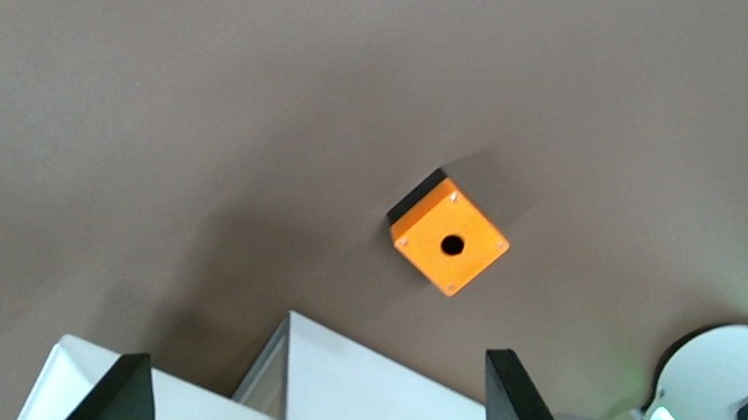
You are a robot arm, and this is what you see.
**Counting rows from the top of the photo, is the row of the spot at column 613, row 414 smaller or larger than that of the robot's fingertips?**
larger

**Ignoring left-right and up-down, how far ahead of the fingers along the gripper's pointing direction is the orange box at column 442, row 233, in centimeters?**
32.6 cm

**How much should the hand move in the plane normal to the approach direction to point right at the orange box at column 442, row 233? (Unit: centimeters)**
8.9 cm right, then 4.6 cm down

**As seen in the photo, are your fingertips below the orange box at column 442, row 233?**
yes

